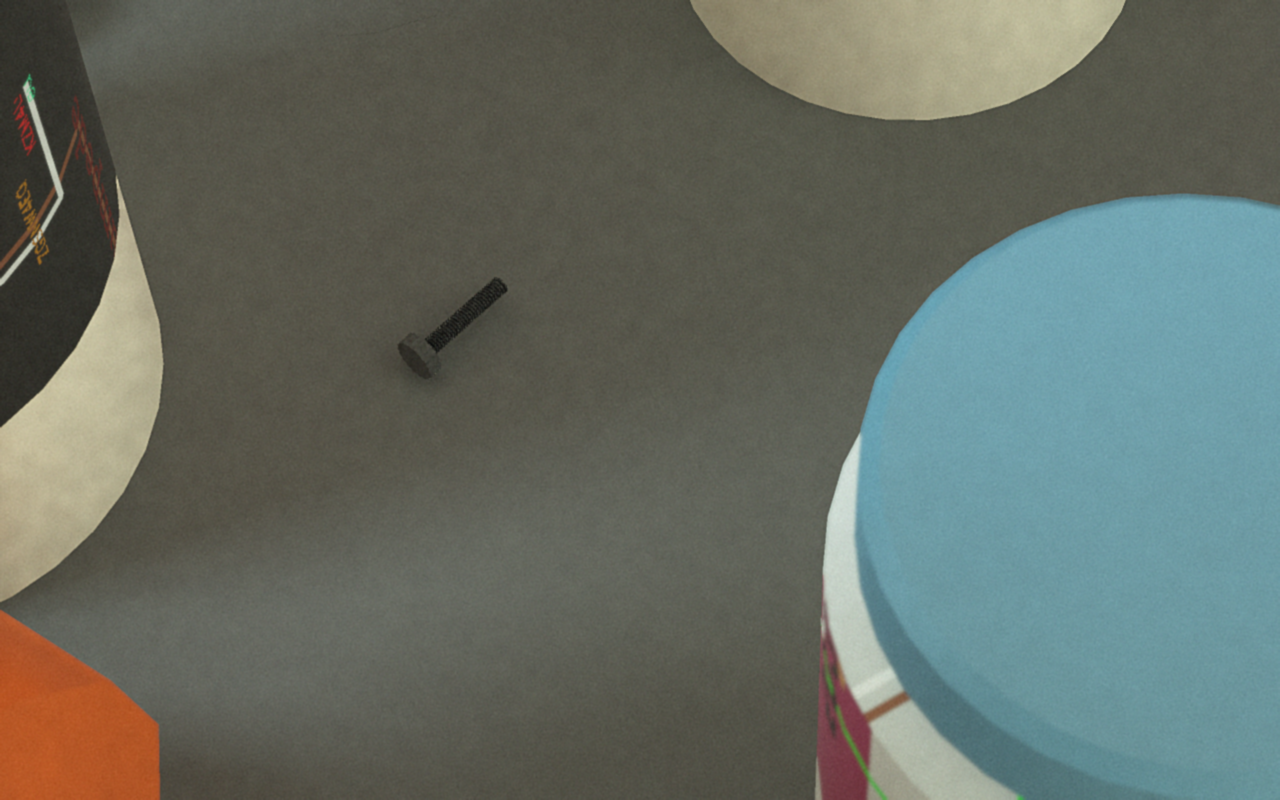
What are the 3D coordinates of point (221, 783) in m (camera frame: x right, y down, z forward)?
(-0.059, 0.054, 0.457)

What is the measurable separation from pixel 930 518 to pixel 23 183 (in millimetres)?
161

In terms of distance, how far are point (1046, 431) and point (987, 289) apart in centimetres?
1.7

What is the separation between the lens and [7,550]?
464 mm

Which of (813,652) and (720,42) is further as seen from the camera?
(720,42)

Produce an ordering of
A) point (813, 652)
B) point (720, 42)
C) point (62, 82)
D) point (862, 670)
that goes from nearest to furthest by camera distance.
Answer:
point (862, 670), point (62, 82), point (813, 652), point (720, 42)

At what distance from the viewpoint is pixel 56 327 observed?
0.440 m

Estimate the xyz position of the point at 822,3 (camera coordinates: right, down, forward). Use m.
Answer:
(0.028, -0.060, 0.493)

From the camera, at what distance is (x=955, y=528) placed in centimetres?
29.9

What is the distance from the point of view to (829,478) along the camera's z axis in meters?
0.479

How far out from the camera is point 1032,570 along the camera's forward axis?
11.67 inches

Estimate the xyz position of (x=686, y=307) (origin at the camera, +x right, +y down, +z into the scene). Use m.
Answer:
(0.007, -0.014, 0.496)

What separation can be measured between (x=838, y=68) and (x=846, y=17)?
1.3 centimetres

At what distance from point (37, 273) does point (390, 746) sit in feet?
0.278

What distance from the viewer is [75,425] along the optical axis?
45.8 cm

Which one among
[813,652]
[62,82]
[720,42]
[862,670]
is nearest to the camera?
[862,670]

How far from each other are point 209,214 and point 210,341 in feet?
0.078

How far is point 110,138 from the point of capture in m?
0.516

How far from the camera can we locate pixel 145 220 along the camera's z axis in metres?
0.507

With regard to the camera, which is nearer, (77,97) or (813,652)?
(77,97)

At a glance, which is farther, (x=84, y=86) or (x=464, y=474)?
(x=464, y=474)

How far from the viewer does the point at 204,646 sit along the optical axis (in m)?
0.468

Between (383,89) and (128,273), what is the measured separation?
0.229 ft
